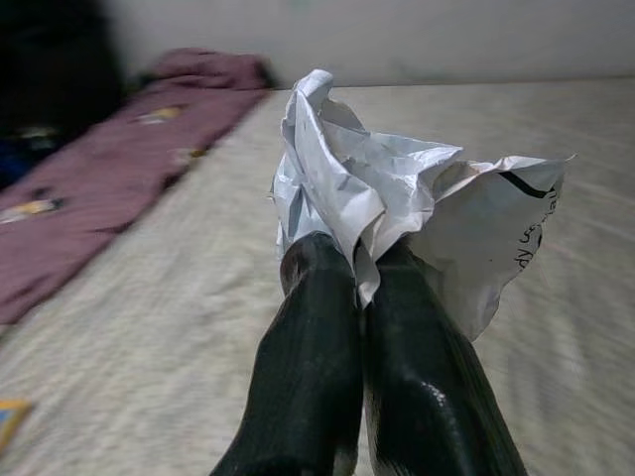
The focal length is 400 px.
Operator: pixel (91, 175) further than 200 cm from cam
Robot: No
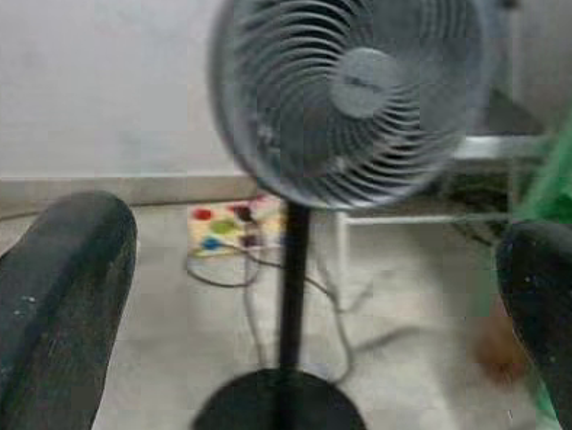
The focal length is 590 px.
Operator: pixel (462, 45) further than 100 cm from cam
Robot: No
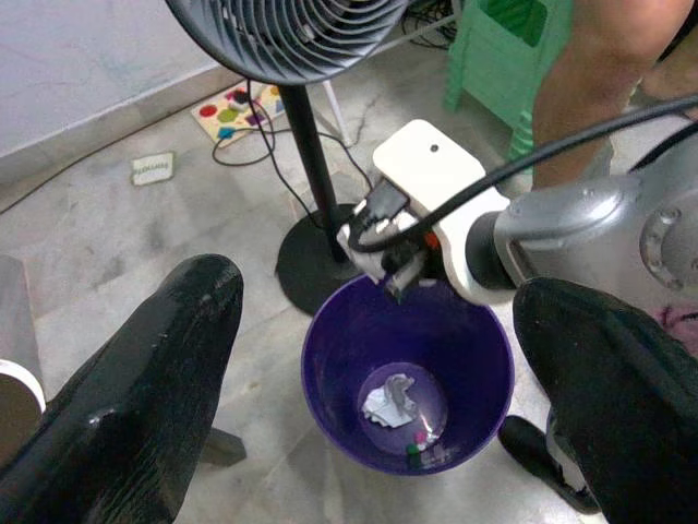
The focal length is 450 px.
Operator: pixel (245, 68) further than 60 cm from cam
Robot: No
